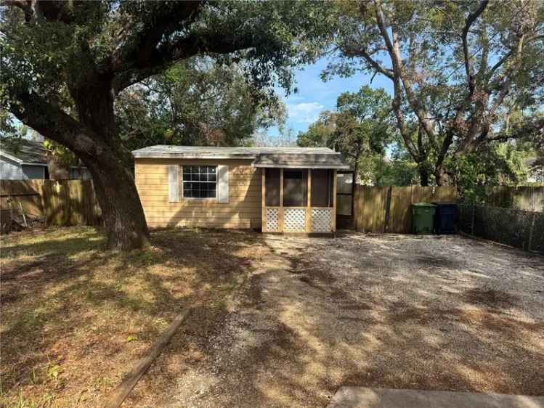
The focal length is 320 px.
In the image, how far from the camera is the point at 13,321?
3.77 meters

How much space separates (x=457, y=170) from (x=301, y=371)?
1147 cm

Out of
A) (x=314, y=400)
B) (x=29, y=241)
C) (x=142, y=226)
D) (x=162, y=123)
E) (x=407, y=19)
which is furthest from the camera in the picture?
(x=162, y=123)

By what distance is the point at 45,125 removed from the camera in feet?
17.4

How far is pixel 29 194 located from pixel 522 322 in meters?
14.1

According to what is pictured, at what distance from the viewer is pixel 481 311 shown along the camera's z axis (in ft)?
14.2

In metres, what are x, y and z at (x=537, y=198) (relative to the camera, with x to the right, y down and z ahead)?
(9.61, -0.20, 11.62)

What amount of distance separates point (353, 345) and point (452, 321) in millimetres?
1534

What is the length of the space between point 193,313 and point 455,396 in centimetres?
294

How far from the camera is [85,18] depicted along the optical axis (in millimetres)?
5606

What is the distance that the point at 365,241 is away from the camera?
31.6 feet

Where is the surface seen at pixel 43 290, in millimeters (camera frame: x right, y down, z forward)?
(-3391, 1291, 4789)

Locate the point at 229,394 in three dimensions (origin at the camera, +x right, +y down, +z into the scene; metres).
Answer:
(-0.34, 1.53, 2.58)

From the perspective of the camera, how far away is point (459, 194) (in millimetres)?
11944

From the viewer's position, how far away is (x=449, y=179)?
12460 mm

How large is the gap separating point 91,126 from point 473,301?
754 cm

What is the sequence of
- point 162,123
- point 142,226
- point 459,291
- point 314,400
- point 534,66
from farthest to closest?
point 162,123 > point 534,66 > point 142,226 > point 459,291 > point 314,400

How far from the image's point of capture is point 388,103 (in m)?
22.6

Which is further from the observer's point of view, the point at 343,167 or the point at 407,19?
the point at 407,19

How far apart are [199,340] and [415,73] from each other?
13.2 metres

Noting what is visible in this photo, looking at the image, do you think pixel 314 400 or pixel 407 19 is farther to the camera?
pixel 407 19

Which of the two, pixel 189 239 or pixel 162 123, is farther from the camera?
pixel 162 123

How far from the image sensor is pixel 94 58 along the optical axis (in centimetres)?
561
